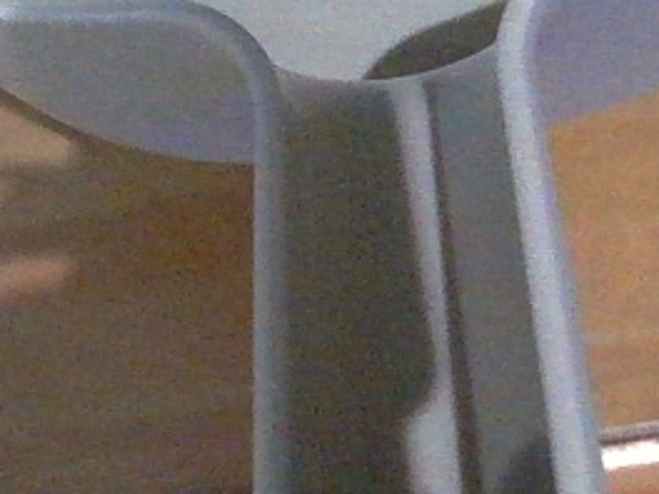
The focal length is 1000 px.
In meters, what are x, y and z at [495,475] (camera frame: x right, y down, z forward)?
(0.015, 0.021, 0.088)

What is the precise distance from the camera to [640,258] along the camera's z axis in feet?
0.714

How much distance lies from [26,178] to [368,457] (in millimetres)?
182

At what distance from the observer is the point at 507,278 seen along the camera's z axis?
0.087m

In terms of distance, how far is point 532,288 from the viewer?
81mm

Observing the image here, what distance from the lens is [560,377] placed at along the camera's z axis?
76 millimetres

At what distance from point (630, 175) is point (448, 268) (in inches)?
5.39

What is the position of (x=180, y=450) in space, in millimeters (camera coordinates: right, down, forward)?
(-32, 44, 212)

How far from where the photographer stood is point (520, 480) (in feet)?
0.268

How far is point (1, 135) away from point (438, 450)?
0.198 metres

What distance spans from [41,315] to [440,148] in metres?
0.150

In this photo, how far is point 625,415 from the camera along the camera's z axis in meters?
0.202

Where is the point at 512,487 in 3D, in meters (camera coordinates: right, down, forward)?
(0.016, 0.021, 0.084)

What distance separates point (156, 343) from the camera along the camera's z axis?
0.225 metres

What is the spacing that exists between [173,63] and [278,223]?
0.095 ft

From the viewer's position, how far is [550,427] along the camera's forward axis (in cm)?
7.5

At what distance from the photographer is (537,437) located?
0.078 metres
